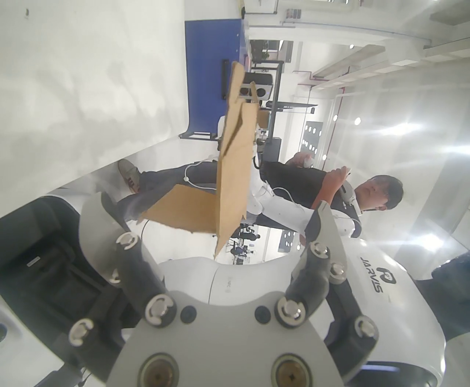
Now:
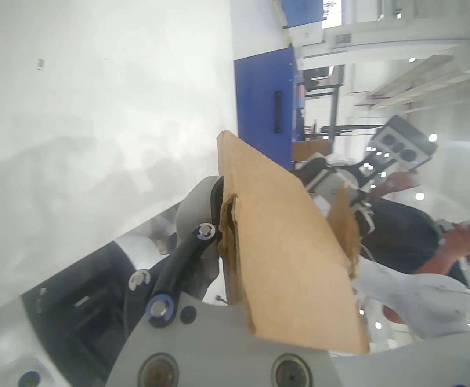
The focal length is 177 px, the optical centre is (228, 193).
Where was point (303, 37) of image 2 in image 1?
[256, 4]
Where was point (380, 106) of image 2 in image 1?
[319, 87]
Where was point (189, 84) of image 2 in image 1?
[142, 41]
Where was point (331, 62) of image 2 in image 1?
[280, 36]
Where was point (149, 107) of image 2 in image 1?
[108, 59]
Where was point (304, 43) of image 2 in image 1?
[257, 11]
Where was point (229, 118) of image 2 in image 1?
[179, 80]
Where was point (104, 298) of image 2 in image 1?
[56, 258]
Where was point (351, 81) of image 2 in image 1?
[298, 59]
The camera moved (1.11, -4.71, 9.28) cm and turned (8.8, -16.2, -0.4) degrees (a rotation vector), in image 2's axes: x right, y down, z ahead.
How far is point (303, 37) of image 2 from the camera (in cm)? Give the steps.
In image 1: (256, 4)
Lens distortion: too large to triangulate
Depth by eye ≈ 424.2 cm
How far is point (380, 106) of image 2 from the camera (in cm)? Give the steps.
In image 1: (319, 87)
Lens distortion: too large to triangulate
Depth by eye ≈ 563.8 cm
